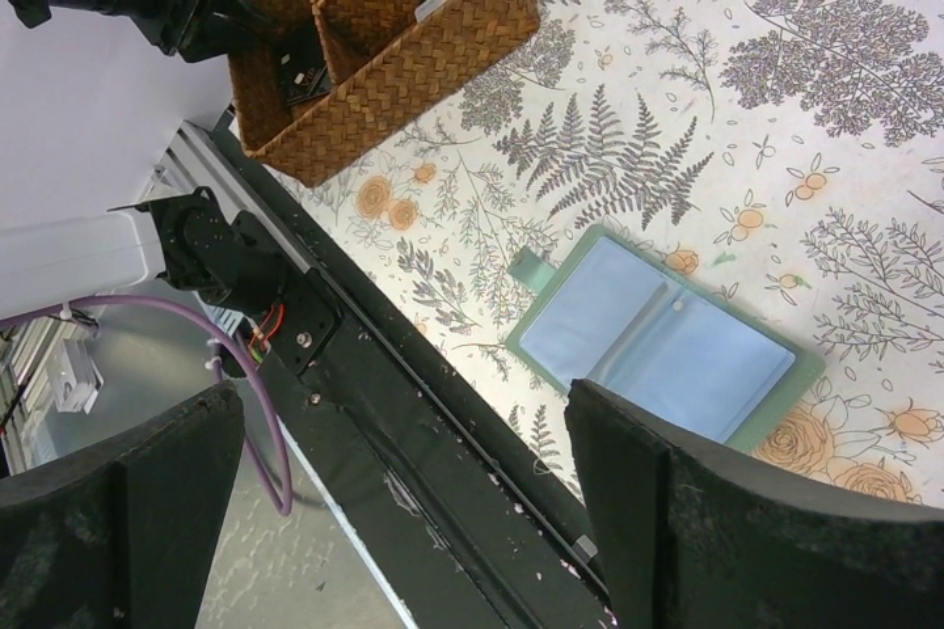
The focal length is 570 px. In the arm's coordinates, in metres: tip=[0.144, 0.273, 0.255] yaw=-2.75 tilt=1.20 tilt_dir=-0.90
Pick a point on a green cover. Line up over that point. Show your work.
Green cover: at (805, 370)
Going straight down, the gripper lands at: (647, 427)
Error right in the picture: about 0.085 m
Error up in the picture: about 0.027 m
Picture right, in the arm's axes = (cos(yaw), sin(yaw)) = (cos(-2.75), sin(-2.75)) = (-0.924, -0.382)
Picture up, in the arm's axes = (-sin(yaw), cos(yaw)) = (0.382, -0.924)
Move = error right * picture right + error up * picture up = 0.085 * (-0.924, -0.382) + 0.027 * (0.382, -0.924) = (-0.068, -0.057) m
Target = tip + move = (0.144, 0.273) + (-0.068, -0.057) = (0.076, 0.216) m
Distance to move = sqrt((-0.068)^2 + (-0.057)^2) = 0.089 m
Lined up before the move (within 0.02 m)? 0.089 >= 0.02, so no
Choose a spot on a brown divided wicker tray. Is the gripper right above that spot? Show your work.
Brown divided wicker tray: at (400, 62)
Going straight down, the gripper lands at: (647, 427)
Error right in the picture: about -0.133 m
Error up in the picture: about 0.275 m
Picture right, in the arm's axes = (cos(yaw), sin(yaw)) = (cos(-2.75), sin(-2.75)) = (-0.924, -0.382)
Picture up, in the arm's axes = (-sin(yaw), cos(yaw)) = (0.382, -0.924)
Move = error right * picture right + error up * picture up = -0.133 * (-0.924, -0.382) + 0.275 * (0.382, -0.924) = (0.228, -0.203) m
Target = tip + move = (0.144, 0.273) + (0.228, -0.203) = (0.372, 0.070) m
Distance to move = sqrt(0.228^2 + (-0.203)^2) = 0.305 m
Lined up (within 0.02 m)? 0.305 >= 0.02, so no
